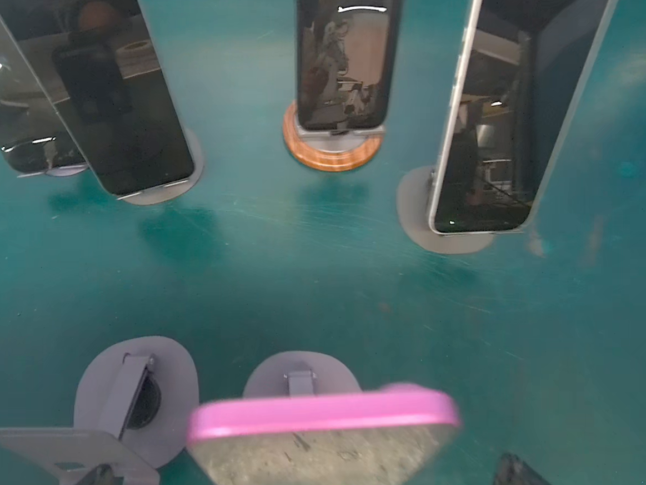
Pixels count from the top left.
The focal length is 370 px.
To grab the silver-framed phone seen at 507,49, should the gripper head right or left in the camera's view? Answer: Right.
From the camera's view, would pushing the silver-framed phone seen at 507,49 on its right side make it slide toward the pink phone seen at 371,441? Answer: Yes.
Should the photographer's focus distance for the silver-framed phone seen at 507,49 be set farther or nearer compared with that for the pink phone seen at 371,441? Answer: Farther.
